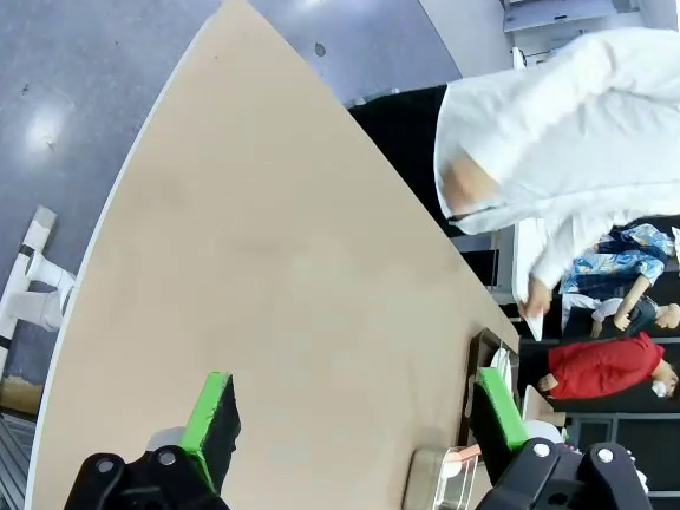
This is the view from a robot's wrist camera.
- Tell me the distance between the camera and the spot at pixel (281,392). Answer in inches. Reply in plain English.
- The depth is 14.9in.
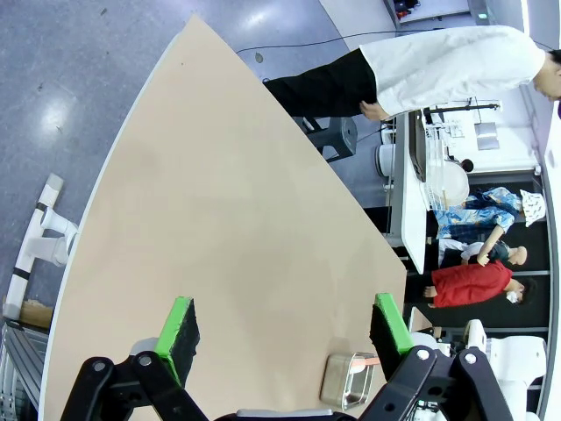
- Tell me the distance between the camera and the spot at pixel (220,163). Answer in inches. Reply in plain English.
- The depth is 15.0in.
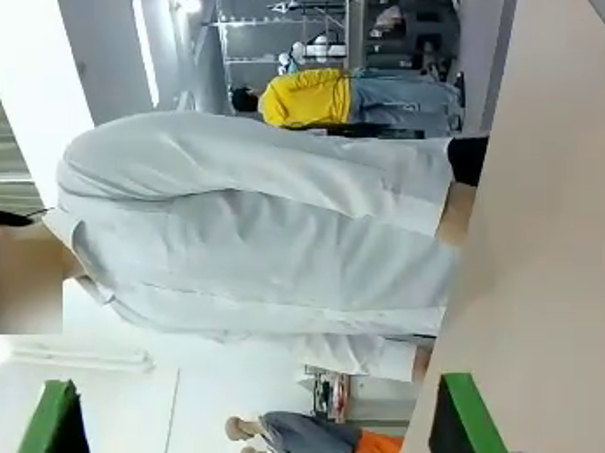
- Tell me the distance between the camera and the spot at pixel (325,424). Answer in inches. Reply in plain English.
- The depth is 170.9in.
